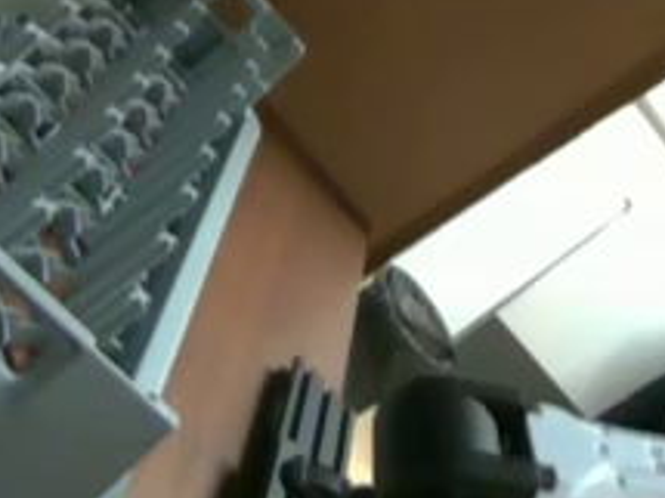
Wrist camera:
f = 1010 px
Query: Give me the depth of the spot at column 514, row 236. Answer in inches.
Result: 108.0 in
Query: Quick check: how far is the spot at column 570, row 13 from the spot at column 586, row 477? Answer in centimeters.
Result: 53.3 cm
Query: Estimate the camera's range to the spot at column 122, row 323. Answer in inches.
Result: 20.4 in
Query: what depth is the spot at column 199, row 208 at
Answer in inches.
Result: 24.0 in
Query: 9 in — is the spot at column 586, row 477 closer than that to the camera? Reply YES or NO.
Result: NO
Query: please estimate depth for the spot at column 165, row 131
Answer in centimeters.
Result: 61.5 cm
